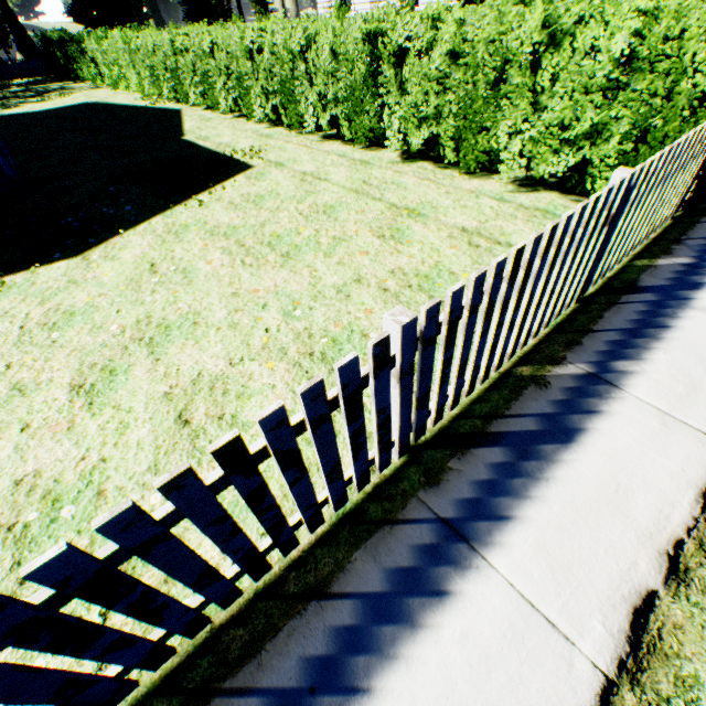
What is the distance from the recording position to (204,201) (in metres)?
6.63

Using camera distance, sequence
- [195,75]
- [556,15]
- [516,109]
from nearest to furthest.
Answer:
[556,15] < [516,109] < [195,75]

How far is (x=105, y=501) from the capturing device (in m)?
2.54

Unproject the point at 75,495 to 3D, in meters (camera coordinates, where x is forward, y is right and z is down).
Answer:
(2.59, -2.04, 1.05)

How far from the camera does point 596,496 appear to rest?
7.20 feet

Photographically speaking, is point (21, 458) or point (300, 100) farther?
point (300, 100)

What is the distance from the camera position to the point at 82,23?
55.8 metres

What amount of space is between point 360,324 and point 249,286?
163cm

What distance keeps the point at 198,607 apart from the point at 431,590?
1227 mm

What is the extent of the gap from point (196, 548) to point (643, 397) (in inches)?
132

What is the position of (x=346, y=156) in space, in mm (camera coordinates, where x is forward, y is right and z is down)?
(7918, -136, -4417)

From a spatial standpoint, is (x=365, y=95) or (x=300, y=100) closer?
(x=365, y=95)

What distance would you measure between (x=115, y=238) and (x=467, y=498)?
6420 mm

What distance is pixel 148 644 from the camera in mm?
1624

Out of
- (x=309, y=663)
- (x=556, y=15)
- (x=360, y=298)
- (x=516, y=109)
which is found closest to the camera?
(x=309, y=663)

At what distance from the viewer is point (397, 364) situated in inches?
73.2

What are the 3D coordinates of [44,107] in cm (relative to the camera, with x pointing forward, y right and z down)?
(1766, -1542, -1228)

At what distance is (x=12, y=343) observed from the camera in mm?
3967

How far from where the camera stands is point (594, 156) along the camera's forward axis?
4.86 m

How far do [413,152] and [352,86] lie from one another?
1.77 meters

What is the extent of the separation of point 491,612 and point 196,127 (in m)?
14.1

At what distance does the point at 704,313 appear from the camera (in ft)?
10.7

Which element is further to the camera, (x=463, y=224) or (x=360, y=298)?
(x=463, y=224)
